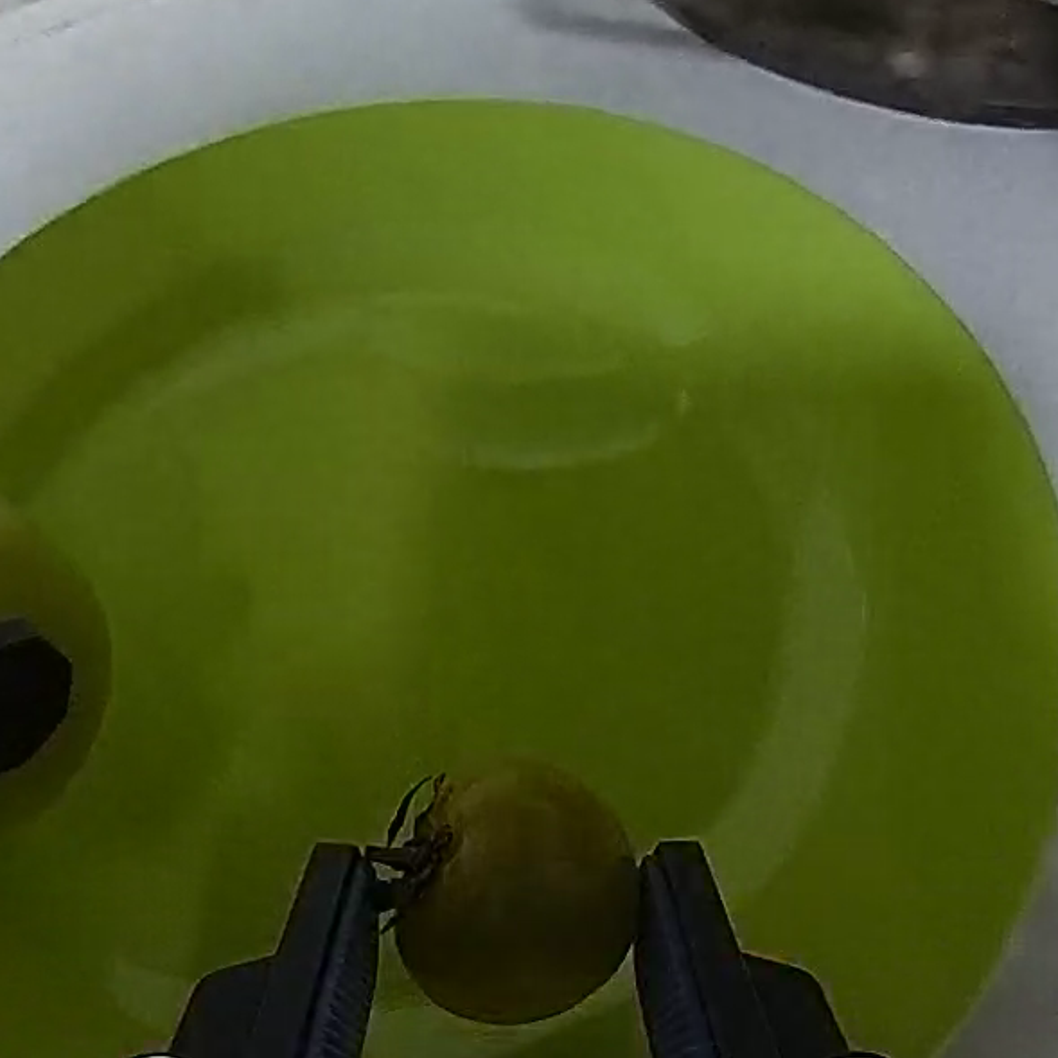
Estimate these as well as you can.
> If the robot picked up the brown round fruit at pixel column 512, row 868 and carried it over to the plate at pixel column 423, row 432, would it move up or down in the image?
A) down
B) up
B
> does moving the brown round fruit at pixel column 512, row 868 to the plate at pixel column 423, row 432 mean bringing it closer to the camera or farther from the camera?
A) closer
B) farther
B
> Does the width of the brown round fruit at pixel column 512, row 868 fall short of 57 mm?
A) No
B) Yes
B
